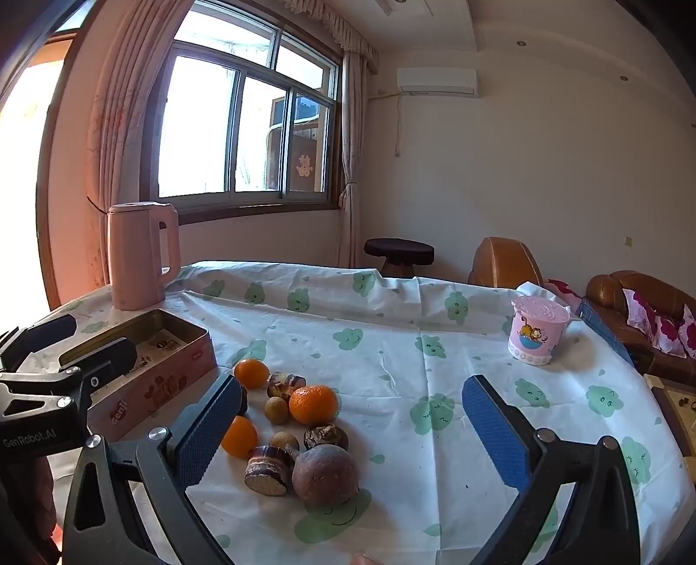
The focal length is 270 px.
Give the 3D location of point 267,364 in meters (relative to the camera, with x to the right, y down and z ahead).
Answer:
(-0.106, 0.083, 0.321)

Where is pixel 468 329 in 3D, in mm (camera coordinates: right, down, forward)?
(204, 53, 432)

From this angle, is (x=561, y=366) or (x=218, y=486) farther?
(x=561, y=366)

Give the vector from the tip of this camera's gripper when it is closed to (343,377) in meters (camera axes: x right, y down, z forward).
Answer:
(-0.010, 0.057, 0.184)

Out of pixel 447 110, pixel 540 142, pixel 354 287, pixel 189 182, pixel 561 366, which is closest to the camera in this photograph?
pixel 561 366

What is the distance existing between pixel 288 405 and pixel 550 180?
103.99 inches

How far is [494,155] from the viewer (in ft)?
6.252

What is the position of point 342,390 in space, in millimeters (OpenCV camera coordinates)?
(-9, 103, 290)

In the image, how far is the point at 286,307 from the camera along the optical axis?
1.591 ft

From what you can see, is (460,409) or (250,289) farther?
(250,289)

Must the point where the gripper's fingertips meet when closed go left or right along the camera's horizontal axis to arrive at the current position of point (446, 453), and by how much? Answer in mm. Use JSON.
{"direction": "right", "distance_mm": 86}

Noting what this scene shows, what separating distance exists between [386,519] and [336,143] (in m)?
2.592

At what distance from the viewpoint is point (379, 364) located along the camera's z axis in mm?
341

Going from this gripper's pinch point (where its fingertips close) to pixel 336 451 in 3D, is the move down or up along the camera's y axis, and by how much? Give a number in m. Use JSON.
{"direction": "down", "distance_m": 0.071}

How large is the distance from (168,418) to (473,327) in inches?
18.48

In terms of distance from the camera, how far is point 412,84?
1885 millimetres

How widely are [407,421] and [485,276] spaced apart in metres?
1.374

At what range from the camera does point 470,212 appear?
218.1 centimetres

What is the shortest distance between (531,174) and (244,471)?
267.3cm

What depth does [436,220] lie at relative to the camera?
2351 millimetres

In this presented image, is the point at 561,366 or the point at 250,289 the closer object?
the point at 561,366

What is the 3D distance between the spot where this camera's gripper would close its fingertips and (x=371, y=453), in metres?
0.130

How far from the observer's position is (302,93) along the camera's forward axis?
1.637m

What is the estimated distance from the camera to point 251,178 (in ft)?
5.191

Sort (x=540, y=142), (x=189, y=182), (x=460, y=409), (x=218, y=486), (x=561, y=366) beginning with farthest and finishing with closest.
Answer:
1. (x=540, y=142)
2. (x=189, y=182)
3. (x=561, y=366)
4. (x=460, y=409)
5. (x=218, y=486)

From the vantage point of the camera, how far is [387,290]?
1.558 feet

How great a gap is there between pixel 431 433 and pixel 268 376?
18.9cm
